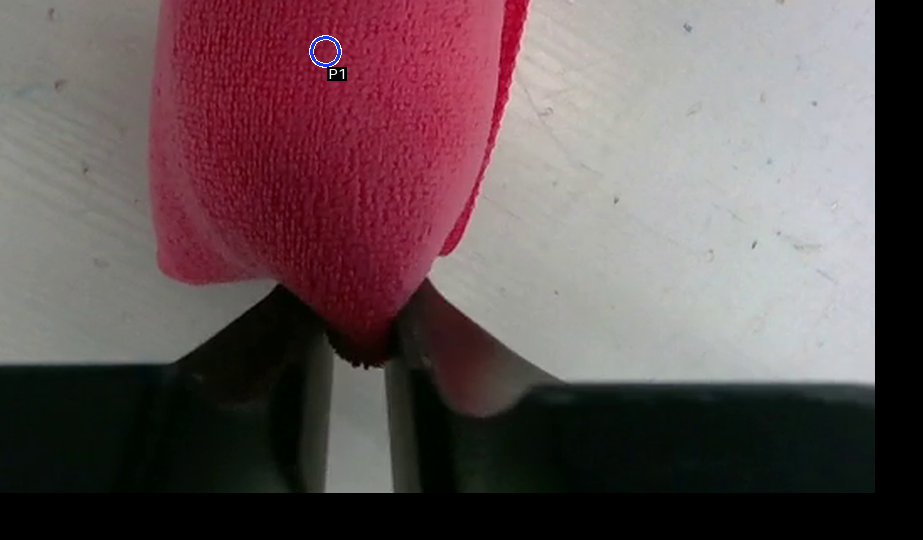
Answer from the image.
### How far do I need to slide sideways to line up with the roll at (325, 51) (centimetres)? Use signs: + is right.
-0.4

